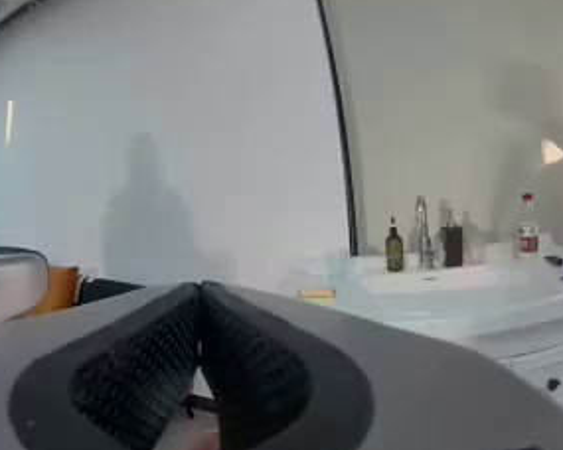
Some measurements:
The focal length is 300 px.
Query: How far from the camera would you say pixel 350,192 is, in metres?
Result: 1.383
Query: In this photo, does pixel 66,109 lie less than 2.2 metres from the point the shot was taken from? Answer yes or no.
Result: Yes.
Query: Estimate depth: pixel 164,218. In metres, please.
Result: 1.440
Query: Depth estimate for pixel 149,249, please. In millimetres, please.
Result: 1483
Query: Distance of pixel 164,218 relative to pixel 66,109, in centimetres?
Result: 106.4
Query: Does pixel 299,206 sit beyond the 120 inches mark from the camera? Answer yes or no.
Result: No.
